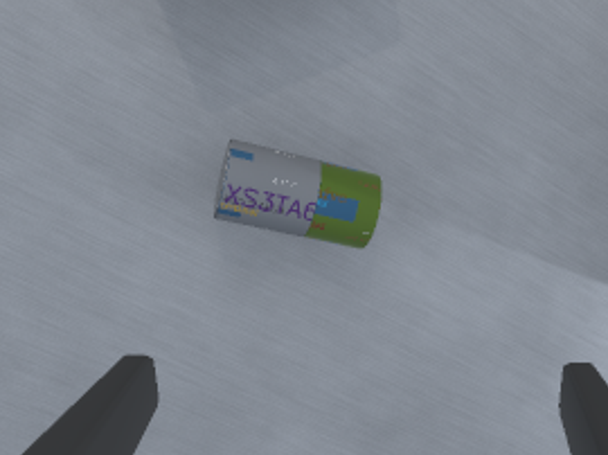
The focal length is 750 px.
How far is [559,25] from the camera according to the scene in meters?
0.27

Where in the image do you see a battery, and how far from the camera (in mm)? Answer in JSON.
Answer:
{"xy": [298, 194], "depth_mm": 235}

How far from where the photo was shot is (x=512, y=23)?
26.5 cm

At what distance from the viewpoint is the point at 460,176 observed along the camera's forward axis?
0.885 feet

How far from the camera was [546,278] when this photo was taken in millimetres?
281
